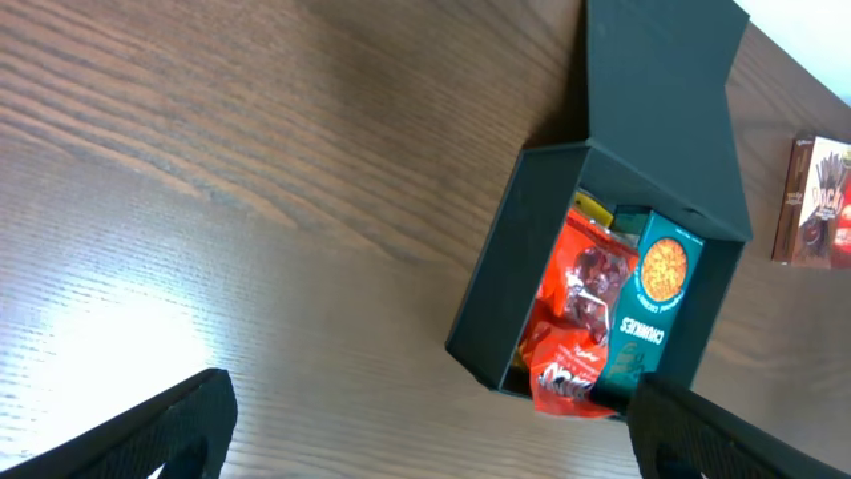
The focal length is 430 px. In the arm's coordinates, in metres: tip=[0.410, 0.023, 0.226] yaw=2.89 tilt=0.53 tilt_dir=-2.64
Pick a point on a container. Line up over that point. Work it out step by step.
Container: at (495, 268)
Going straight down, the gripper lands at: (299, 252)
Error right in the image ≈ 0.147 m
Error up in the image ≈ -0.015 m
Image right, in the arm's axes = (cos(yaw), sin(yaw)) = (cos(2.89), sin(2.89)) = (-0.969, 0.249)
Image up, in the arm's axes = (-sin(yaw), cos(yaw)) = (-0.249, -0.969)
Move = error right · image right + error up · image up = 0.147 · (-0.969, 0.249) + (-0.015) · (-0.249, -0.969) = (-0.139, 0.051) m
Target = tip + move = (0.410, 0.023) + (-0.139, 0.051) = (0.271, 0.074) m
Length of the move = √((-0.139)² + 0.051²) = 0.148 m
Already lined up (within 0.02 m)? 0.148 ≥ 0.02, so no
